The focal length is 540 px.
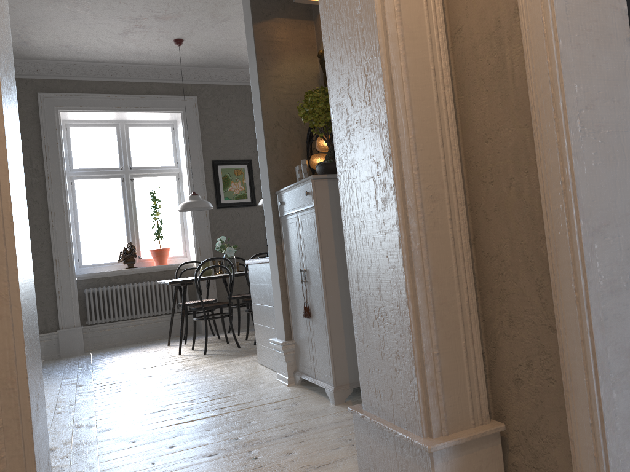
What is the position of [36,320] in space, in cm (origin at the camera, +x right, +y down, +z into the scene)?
(-79, 22, 143)

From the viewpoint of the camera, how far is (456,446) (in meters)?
1.49

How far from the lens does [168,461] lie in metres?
2.42

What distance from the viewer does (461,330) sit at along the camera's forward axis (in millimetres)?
1556

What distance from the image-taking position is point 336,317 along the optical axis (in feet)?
10.1

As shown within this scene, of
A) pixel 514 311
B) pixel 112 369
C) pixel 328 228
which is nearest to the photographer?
pixel 514 311

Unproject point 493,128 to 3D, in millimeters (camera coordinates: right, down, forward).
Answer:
(431, -301, 1518)

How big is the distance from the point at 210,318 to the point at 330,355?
254cm

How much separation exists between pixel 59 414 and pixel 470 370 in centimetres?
299

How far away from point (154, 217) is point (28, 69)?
2134mm

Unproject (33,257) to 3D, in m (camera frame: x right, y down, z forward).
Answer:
(-3.36, 0.24, 6.00)

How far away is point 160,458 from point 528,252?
6.33 feet

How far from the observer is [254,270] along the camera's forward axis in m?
4.34

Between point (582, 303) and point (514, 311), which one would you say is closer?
point (582, 303)

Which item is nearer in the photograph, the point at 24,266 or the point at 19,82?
the point at 24,266

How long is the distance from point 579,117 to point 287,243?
248 cm

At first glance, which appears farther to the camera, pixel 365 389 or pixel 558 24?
pixel 365 389

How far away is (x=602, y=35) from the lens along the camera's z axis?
1320 mm

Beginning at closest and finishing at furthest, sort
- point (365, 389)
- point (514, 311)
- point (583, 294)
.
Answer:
point (583, 294) < point (514, 311) < point (365, 389)

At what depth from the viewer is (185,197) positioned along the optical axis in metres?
7.01

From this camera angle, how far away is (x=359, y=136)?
170 cm

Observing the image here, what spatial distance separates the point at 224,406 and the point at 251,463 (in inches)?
39.5

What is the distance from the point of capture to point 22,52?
228 inches
